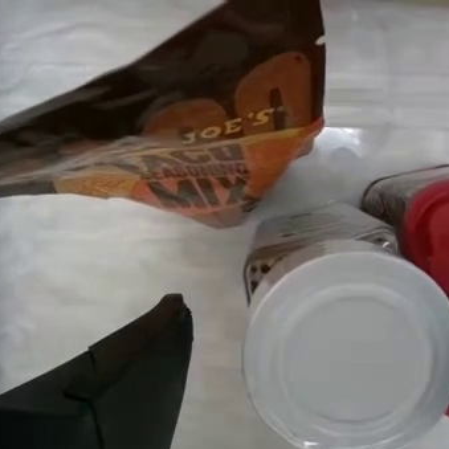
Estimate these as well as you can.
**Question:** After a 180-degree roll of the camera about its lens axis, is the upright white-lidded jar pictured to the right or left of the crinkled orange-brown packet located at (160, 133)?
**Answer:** left

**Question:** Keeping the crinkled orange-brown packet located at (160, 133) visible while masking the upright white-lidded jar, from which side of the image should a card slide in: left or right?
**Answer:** right

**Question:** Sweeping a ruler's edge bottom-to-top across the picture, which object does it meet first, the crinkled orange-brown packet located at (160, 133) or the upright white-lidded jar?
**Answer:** the upright white-lidded jar

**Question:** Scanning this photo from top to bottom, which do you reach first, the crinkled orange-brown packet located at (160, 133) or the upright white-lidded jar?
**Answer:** the crinkled orange-brown packet

